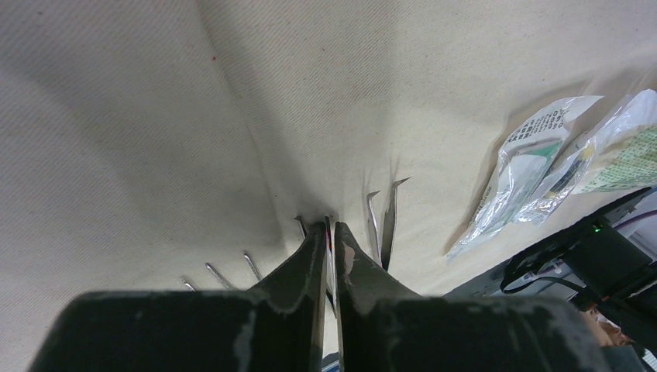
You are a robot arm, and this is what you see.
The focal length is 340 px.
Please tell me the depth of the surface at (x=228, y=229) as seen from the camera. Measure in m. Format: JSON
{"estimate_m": 0.119}

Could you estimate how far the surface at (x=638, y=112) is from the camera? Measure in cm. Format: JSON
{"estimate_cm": 18.0}

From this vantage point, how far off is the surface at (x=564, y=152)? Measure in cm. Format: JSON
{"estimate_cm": 19.4}

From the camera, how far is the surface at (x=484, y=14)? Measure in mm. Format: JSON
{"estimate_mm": 102}

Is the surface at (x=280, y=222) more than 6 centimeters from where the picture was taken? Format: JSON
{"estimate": true}

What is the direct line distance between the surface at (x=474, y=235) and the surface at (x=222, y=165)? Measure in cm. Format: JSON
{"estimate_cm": 18.4}

